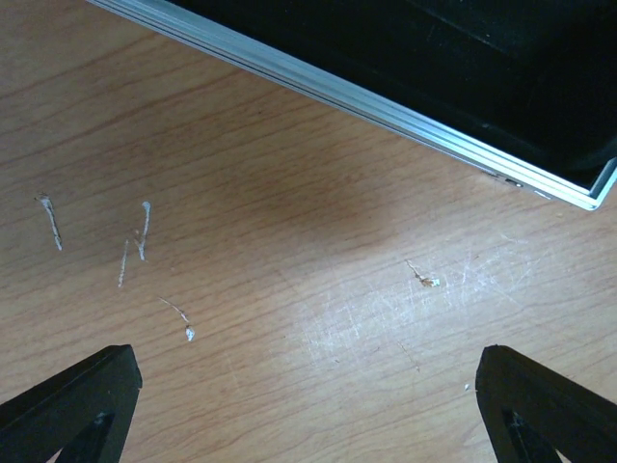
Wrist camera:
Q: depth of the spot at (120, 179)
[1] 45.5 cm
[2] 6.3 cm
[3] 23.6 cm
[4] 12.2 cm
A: 4
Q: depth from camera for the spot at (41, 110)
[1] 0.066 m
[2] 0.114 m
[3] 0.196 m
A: 2
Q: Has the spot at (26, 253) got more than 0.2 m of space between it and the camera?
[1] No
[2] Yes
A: 1
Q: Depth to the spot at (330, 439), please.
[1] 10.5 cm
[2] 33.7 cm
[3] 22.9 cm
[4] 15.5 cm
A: 4
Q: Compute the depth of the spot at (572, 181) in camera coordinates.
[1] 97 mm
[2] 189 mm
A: 1
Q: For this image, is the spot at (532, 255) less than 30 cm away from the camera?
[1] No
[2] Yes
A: 2
